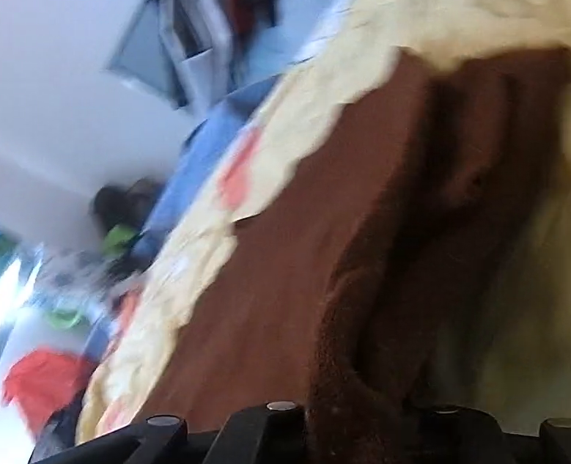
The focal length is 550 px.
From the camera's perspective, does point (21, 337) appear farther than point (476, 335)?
Yes

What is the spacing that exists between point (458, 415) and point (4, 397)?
6.136 ft

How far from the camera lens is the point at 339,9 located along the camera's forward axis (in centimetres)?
51.9

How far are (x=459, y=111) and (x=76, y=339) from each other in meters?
2.493

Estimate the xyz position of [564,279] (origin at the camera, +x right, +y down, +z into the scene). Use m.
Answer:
(0.076, 0.013, 0.136)

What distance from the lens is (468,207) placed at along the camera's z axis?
14.5cm

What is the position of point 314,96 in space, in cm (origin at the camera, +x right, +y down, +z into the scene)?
(2.3, -11.5, 45.5)

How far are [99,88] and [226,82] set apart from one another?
100.8cm

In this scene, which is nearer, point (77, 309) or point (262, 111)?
point (262, 111)

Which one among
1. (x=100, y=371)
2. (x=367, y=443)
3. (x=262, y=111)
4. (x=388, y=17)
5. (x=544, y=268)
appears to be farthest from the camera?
(x=100, y=371)

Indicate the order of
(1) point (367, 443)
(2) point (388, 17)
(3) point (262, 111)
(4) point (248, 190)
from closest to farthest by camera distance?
(1) point (367, 443) < (2) point (388, 17) < (4) point (248, 190) < (3) point (262, 111)

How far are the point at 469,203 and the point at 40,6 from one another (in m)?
2.646

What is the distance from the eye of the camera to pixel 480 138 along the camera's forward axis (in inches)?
6.10

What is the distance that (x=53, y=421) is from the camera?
1220 mm

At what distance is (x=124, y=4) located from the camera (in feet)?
7.305

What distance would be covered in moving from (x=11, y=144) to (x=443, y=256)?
314.2 centimetres

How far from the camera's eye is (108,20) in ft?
7.490

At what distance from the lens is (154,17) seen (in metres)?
2.252

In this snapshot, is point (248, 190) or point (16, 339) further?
point (16, 339)

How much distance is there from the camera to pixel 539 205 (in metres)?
0.156

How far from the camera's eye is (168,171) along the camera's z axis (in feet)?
9.357

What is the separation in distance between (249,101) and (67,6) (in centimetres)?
175.6

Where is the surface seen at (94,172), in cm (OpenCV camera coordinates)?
(-106.6, -33.3, 290.0)
